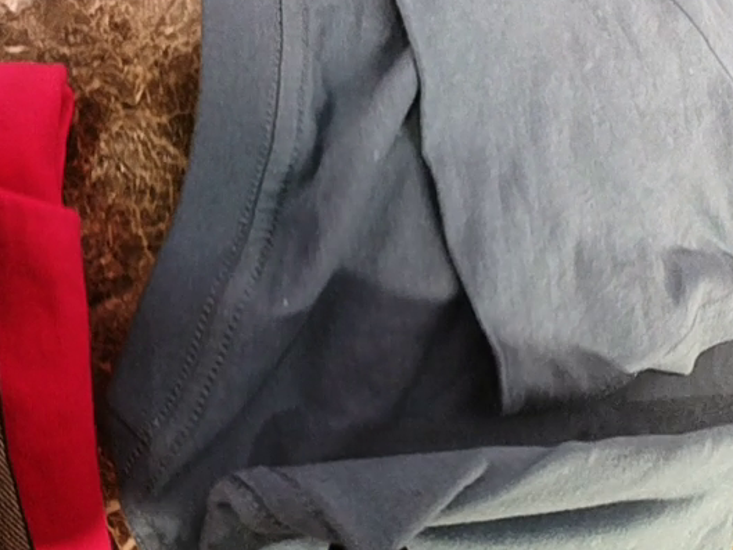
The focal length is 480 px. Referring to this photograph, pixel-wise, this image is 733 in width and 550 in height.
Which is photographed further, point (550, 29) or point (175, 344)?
point (550, 29)

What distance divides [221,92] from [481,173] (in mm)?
73

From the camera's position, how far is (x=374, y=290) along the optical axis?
0.127 meters

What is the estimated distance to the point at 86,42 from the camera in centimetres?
9.8

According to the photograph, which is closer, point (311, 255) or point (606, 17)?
point (311, 255)

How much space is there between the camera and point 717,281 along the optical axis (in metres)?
0.162

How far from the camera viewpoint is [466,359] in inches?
5.47

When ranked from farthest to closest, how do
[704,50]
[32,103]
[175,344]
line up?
1. [704,50]
2. [175,344]
3. [32,103]

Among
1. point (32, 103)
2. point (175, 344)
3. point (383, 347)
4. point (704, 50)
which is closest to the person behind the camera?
point (32, 103)

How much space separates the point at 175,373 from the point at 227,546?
4.7 centimetres

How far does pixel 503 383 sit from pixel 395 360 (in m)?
0.035

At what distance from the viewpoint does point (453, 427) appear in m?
0.138

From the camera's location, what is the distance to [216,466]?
0.114m

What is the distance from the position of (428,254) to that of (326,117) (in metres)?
0.046

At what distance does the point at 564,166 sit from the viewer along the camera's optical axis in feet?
0.452

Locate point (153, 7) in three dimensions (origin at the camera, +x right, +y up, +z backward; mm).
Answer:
(-55, 70, -102)

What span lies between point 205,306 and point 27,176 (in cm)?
5.1

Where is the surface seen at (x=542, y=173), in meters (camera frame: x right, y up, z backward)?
(0.053, 0.031, -0.135)

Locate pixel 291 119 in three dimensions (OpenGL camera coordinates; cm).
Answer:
(-1.8, 3.8, -11.1)

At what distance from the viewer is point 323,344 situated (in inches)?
4.95

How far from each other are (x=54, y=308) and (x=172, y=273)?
0.102 feet

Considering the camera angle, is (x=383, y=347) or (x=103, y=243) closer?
(x=103, y=243)

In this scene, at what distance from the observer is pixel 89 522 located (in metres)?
0.085
